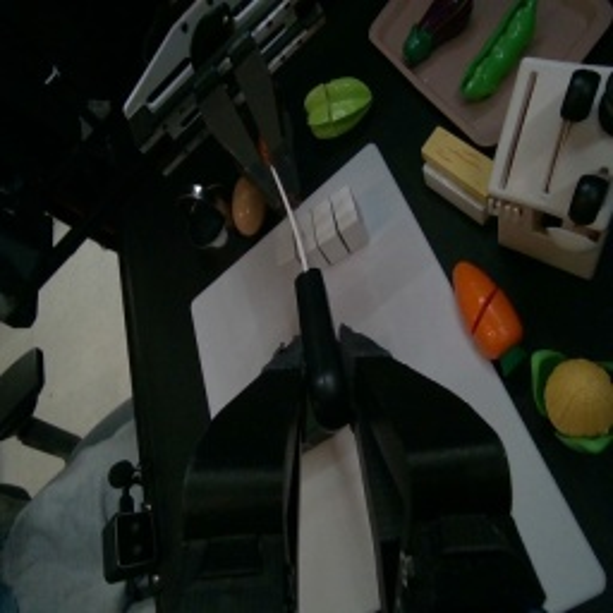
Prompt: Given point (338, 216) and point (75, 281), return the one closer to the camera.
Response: Point (338, 216), by the look of it.

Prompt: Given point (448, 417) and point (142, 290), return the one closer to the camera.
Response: Point (448, 417), by the look of it.

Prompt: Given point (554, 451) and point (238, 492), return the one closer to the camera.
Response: Point (238, 492), by the look of it.

